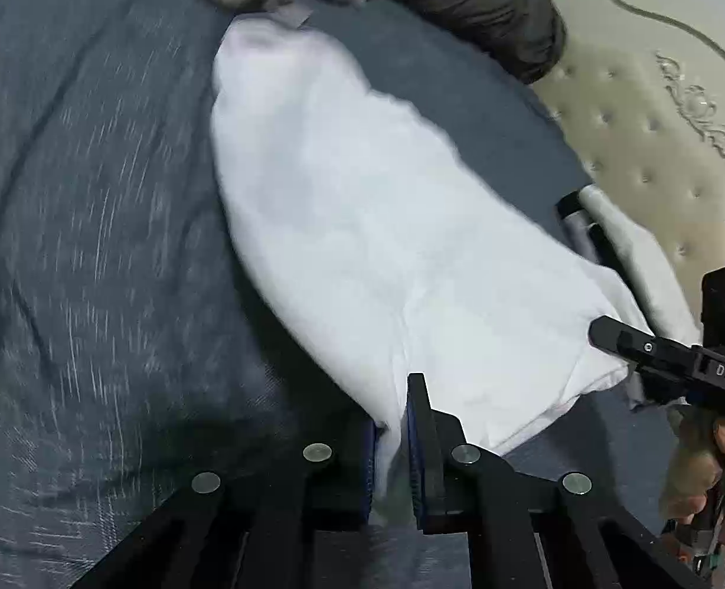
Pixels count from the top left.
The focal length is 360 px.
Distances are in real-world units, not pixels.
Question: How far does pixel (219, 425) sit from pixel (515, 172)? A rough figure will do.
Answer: 556 mm

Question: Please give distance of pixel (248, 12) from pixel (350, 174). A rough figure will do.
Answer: 303 mm

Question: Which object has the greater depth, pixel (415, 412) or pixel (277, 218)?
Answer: pixel (277, 218)

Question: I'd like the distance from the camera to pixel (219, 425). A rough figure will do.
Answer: 167 mm

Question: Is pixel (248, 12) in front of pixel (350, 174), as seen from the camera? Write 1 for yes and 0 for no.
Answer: 0

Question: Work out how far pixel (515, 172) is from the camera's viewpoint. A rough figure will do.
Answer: 537 mm

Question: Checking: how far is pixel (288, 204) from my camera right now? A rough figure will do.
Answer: 194 mm

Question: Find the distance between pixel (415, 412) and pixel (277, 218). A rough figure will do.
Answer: 130 mm

